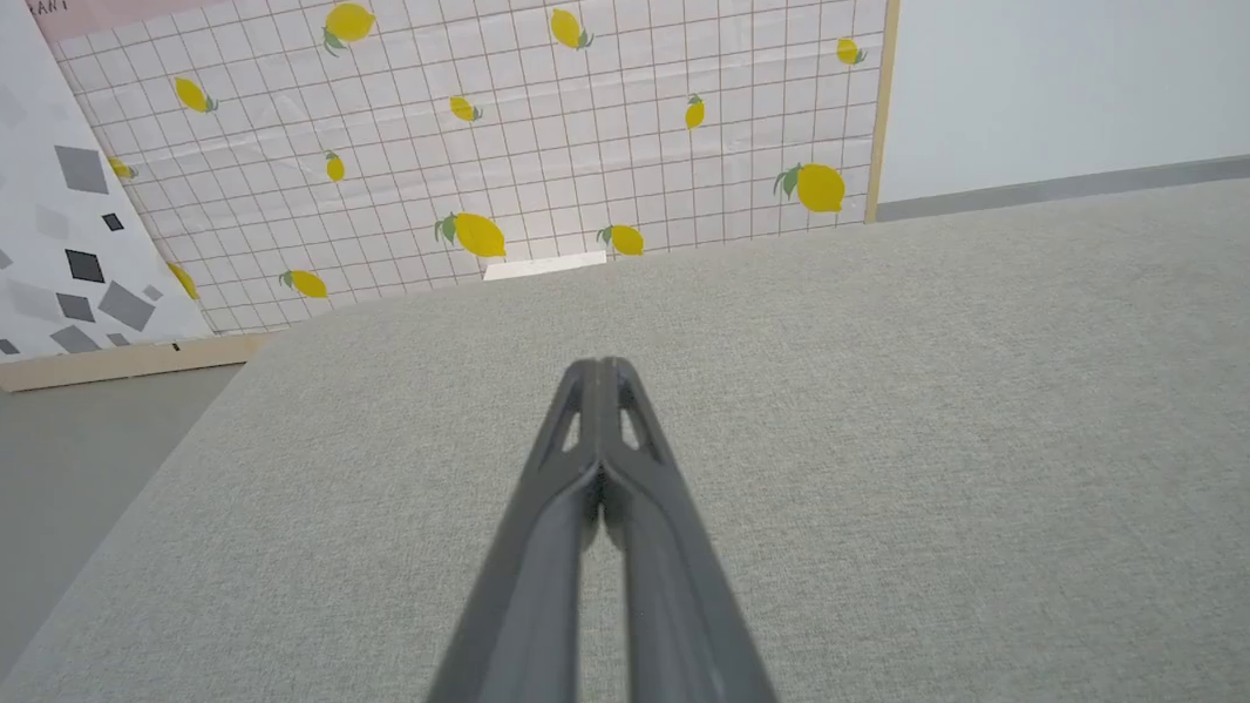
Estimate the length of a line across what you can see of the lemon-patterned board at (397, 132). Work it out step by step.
Actual size ≈ 126.1 cm
Edges: (119, 181), (882, 47)
Size in the image = √((882 − 119)² + (181 − 47)²) = 775 px
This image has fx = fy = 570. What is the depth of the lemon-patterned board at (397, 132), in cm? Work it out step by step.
Depth = focal length × actual size / size in the image = 570 × 126.1 / 775 = 92.7 cm
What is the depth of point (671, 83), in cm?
88.0
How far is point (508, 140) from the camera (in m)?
0.93
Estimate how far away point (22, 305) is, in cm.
109.9
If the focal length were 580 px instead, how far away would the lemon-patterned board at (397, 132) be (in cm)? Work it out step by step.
Depth = focal length × actual size / size in the image = 580 × 126.1 / 775 = 94.4 cm
